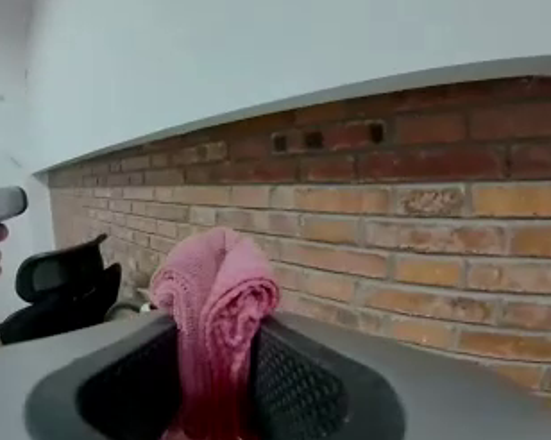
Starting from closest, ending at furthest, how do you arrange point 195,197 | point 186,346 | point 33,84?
1. point 186,346
2. point 195,197
3. point 33,84

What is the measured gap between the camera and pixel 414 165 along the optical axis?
434 millimetres

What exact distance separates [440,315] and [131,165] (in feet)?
3.361

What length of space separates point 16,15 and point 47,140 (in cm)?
165.7

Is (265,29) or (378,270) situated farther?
(378,270)

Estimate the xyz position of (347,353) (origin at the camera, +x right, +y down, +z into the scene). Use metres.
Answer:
(0.022, 0.039, 0.078)

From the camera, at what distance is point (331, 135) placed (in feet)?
1.634

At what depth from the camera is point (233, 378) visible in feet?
0.319

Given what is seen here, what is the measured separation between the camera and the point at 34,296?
0.578 metres

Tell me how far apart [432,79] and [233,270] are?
1.191ft

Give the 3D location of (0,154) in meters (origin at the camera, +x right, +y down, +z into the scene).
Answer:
(-2.294, -0.484, 1.525)

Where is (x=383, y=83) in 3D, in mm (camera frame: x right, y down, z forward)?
(148, -172, 326)

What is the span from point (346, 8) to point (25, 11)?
9.919ft

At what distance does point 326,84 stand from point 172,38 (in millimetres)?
374

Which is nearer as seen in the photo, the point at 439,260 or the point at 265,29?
the point at 265,29

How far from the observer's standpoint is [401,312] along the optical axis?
1.597ft

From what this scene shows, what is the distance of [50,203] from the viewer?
184.7 cm

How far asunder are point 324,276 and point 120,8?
2.980ft

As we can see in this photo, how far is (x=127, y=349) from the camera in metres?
0.070

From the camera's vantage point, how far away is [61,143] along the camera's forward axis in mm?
1014

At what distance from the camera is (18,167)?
166.6 cm

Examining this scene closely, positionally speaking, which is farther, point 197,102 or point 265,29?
point 197,102

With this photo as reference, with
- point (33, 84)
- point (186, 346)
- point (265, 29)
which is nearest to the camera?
point (186, 346)
